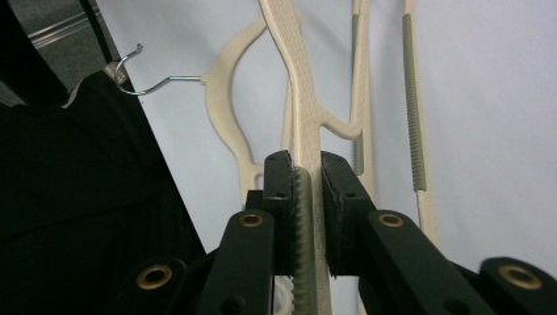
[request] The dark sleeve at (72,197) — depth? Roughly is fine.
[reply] Roughly 0.24 m.
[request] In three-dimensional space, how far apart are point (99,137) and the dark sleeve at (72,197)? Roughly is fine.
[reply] Roughly 0.08 m.
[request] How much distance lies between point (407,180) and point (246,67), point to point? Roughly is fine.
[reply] Roughly 0.15 m.
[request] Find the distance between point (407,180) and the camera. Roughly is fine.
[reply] Roughly 0.19 m.
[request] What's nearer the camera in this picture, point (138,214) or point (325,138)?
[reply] Point (325,138).
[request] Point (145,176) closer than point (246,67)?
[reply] No.
